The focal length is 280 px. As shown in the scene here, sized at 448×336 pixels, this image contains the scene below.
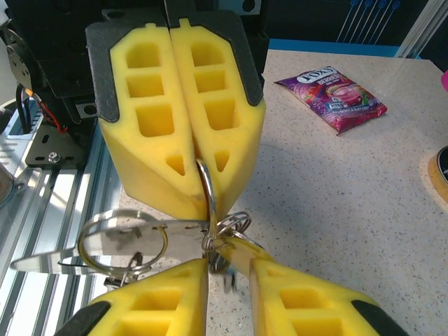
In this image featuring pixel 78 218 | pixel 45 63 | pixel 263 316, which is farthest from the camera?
pixel 78 218

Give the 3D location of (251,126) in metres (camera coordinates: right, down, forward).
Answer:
(0.008, -0.014, 0.083)

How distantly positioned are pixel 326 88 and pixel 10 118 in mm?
504

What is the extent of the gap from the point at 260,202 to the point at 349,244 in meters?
0.118

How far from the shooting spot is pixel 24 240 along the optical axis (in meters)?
0.286

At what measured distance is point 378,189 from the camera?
1.290 feet

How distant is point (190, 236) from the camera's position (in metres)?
0.088

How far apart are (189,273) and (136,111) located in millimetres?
50

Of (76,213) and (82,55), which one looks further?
(76,213)

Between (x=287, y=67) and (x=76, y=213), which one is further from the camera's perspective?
(x=287, y=67)

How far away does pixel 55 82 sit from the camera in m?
0.116

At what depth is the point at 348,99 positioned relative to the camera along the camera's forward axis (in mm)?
476

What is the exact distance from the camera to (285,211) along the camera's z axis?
35.0cm

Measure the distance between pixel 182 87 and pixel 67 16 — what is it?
0.177ft

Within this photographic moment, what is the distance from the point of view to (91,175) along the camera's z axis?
349 millimetres

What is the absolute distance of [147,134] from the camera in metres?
0.084

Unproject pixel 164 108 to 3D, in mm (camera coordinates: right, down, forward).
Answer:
(-18, -18, 81)
